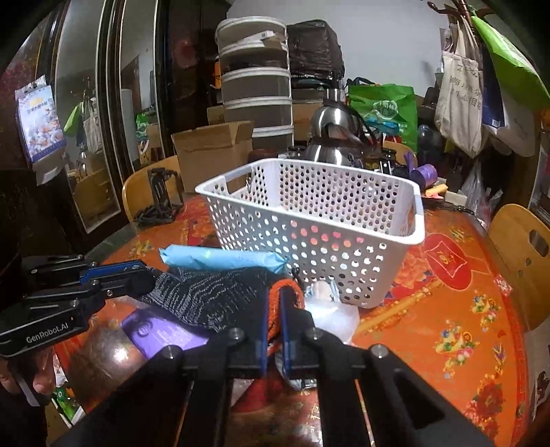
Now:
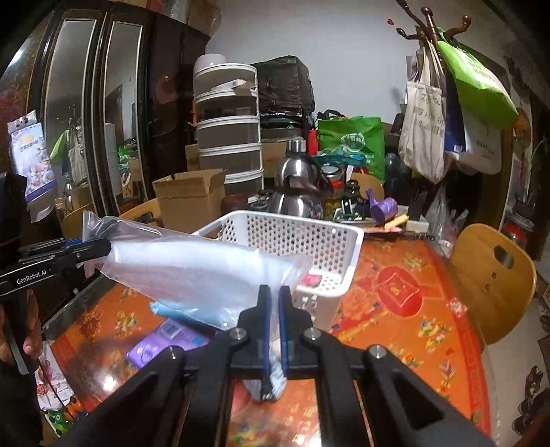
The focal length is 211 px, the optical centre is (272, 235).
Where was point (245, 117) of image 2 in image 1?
[275, 69]
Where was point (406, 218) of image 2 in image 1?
[446, 188]
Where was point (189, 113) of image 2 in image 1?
[211, 76]
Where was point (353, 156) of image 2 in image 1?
[385, 123]
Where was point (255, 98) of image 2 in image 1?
[285, 52]
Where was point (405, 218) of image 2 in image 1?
[444, 187]
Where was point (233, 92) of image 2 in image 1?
[262, 43]
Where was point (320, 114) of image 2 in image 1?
[349, 81]
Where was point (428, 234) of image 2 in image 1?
[466, 208]
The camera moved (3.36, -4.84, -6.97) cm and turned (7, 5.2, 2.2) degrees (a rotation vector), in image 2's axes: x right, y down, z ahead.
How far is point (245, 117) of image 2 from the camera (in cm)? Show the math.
Match in image 1: (275, 69)
Lens distortion: too large to triangulate
Estimated depth ~ 63.4 cm
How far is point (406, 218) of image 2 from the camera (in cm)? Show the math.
Match in image 1: (446, 188)
Lens distortion: too large to triangulate
Estimated depth ~ 61.2 cm
